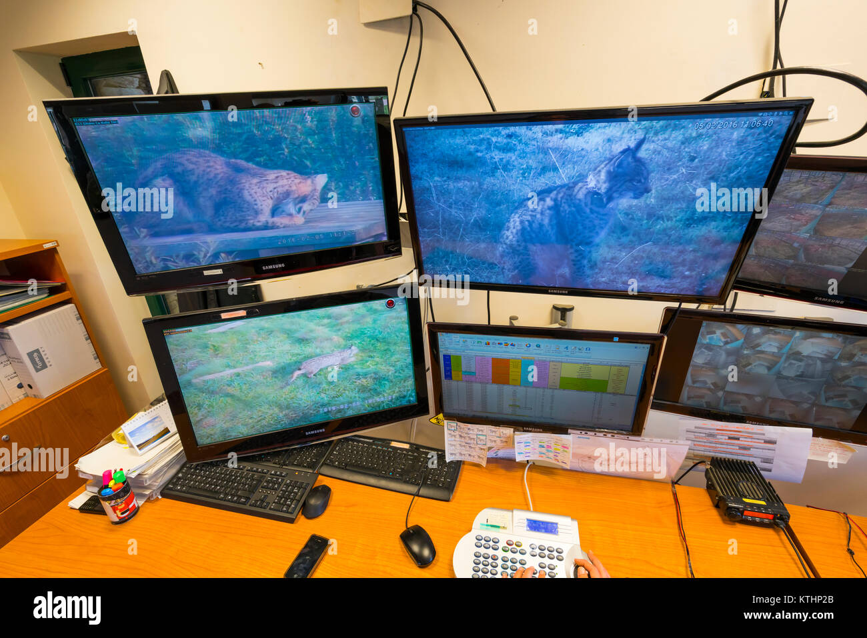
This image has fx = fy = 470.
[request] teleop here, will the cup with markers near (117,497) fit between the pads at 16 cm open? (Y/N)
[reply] Y.
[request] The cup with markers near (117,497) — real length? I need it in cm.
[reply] At full length, the cup with markers near (117,497) measures close to 13 cm.
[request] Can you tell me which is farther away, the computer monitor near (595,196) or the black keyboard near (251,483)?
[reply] In this photo, of the computer monitor near (595,196) and the black keyboard near (251,483), the more distant one is the black keyboard.
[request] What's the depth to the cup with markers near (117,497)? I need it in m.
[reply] Measured from the camera, the cup with markers near (117,497) is 1.15 m away.
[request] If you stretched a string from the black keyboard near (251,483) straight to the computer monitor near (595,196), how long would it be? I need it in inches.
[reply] The direct distance between the black keyboard near (251,483) and the computer monitor near (595,196) works out to 42 in.
